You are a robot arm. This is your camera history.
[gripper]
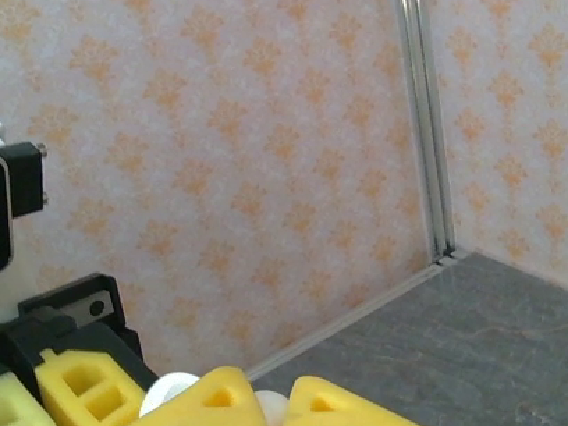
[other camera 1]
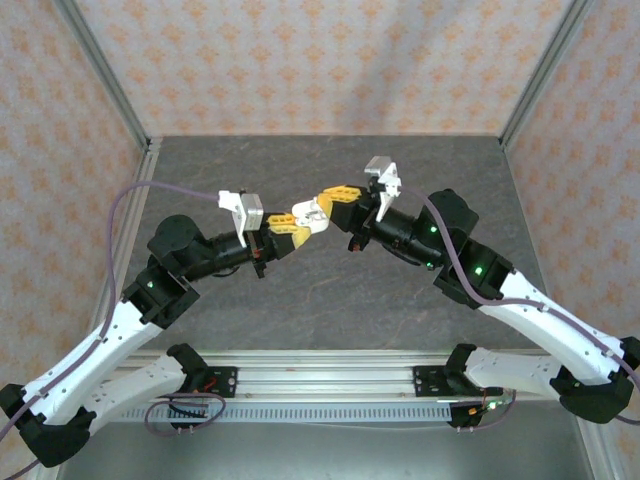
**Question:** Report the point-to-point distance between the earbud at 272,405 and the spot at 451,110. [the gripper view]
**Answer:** 33.6 in

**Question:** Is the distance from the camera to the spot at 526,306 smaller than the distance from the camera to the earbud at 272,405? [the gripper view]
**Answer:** no

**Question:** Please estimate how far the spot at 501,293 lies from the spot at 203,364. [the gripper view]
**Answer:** 18.1 in

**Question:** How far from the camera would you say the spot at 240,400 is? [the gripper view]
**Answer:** 3.2 in

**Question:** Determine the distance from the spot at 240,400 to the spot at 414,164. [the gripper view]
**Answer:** 34.9 in

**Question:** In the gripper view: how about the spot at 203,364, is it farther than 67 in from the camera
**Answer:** no

